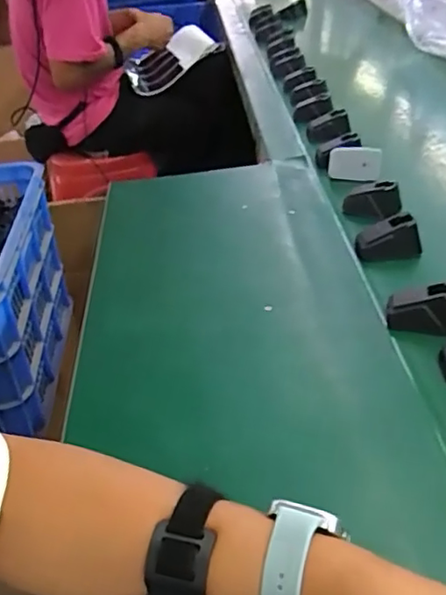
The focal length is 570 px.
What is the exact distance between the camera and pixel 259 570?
29.9cm

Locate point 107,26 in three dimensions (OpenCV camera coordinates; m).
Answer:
(-0.285, -0.657, 1.385)

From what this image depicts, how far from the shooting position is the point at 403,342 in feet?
1.824

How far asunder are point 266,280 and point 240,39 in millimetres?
1074

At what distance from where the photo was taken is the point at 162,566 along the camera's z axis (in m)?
0.307

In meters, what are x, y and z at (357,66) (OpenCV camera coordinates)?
(0.364, -0.635, 1.622)

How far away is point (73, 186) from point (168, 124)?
328mm

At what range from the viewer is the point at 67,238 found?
121.8cm

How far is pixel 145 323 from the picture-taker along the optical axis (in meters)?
0.590

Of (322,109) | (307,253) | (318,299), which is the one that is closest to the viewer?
(318,299)

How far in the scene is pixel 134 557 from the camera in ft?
1.072

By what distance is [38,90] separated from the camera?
1.492 meters

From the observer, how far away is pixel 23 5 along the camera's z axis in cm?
143.1

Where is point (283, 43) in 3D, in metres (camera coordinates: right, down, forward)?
(0.134, -0.584, 1.346)

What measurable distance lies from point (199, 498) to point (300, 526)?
0.061 m

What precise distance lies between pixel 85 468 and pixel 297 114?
0.815 m

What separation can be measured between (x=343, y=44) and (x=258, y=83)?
0.780 meters

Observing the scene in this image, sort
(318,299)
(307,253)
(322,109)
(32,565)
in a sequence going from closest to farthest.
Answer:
(32,565), (318,299), (307,253), (322,109)

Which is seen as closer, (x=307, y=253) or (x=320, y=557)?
(x=320, y=557)

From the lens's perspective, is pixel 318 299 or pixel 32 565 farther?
pixel 318 299

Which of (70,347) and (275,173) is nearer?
(275,173)

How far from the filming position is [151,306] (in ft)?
2.016

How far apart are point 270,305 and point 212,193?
278 millimetres
